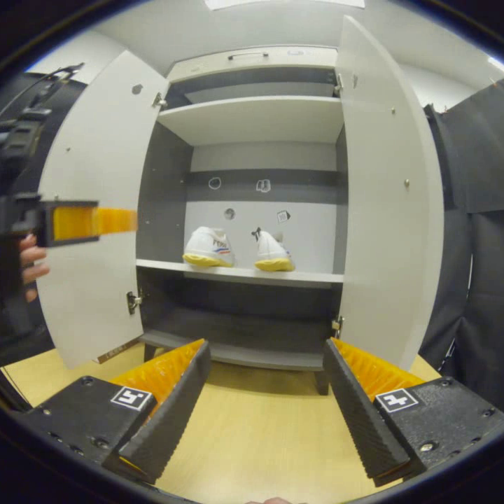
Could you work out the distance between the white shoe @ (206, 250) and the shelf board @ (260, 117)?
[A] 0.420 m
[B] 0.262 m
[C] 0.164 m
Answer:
[A]
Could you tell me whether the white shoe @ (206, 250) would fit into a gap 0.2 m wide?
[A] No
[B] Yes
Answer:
[B]
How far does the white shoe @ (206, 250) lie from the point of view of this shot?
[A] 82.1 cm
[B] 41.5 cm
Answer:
[B]
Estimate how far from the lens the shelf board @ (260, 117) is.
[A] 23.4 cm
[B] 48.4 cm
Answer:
[B]
